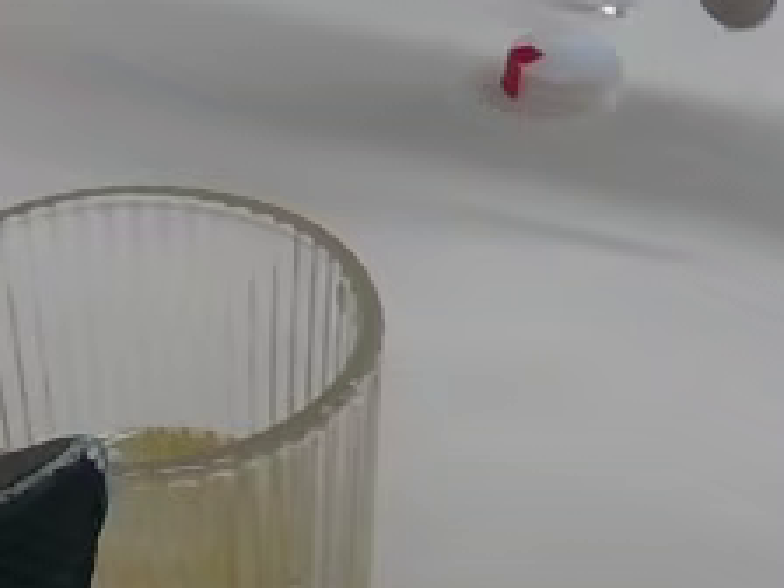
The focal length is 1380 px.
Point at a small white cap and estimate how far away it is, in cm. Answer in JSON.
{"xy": [568, 71], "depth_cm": 45.6}
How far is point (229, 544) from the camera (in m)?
0.18
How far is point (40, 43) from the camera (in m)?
0.46
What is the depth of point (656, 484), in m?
0.30
